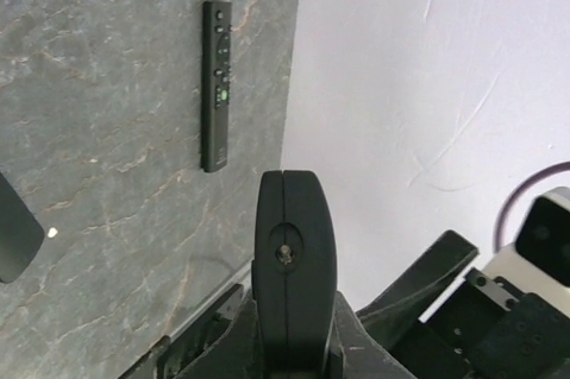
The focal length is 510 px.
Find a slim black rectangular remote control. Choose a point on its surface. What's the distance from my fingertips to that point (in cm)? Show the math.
Where the fingertips would meet: pixel (297, 300), depth ≈ 14.9 cm
Slim black rectangular remote control: pixel (214, 7), depth ≈ 43.2 cm
Ahead = object depth − fingertip depth = 43.2 − 14.9 = 28.3 cm
Right of the fingertips ≈ -7.5 cm
Down from the fingertips ≈ -21.1 cm
Total distance = √(ahead² + right² + down²) = √(28.3² + (-7.5)² + (-21.1)²) = 36.1 cm
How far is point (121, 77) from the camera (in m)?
0.346
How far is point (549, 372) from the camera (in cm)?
24.2
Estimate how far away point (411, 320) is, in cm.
26.8
